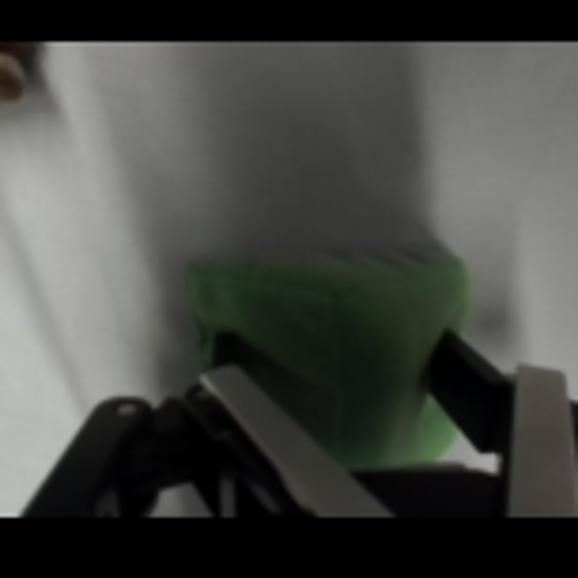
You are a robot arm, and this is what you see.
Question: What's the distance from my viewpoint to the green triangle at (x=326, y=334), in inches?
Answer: Looks like 5.2 inches.

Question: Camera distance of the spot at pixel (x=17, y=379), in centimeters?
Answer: It's 17.1 centimeters away.

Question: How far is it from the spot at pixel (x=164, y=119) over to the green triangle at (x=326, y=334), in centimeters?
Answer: Somewhere around 8.8 centimeters.

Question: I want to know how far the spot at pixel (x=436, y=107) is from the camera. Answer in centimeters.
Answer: The camera is 15.3 centimeters from the spot at pixel (x=436, y=107).

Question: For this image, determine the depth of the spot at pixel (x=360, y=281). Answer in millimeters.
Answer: It's about 136 millimeters away.

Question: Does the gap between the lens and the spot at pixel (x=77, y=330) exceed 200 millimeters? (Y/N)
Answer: N.

